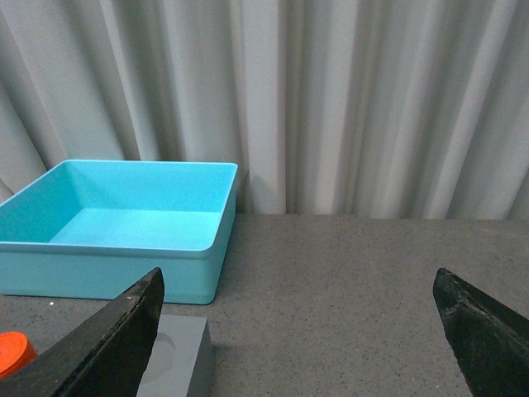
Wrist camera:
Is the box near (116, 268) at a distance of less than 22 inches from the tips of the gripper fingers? yes
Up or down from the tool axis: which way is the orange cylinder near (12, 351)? Move the gripper down.
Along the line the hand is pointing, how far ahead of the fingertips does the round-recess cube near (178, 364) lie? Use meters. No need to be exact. 0.09 meters forward.
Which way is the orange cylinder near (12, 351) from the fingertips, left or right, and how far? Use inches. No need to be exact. Around 9 inches left.
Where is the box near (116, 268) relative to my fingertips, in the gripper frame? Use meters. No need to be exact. Move the gripper 0.19 meters left, 0.20 meters down and 0.23 meters forward.
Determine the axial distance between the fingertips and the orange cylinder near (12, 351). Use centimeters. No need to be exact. The orange cylinder near (12, 351) is 11 centimeters ahead.
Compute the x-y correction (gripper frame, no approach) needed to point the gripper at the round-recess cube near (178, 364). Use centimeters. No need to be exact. You'd move 8 centimeters left and 18 centimeters down.
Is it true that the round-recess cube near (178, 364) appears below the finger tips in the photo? Yes.
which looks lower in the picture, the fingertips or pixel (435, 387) Pixel (435, 387) is lower in the picture.
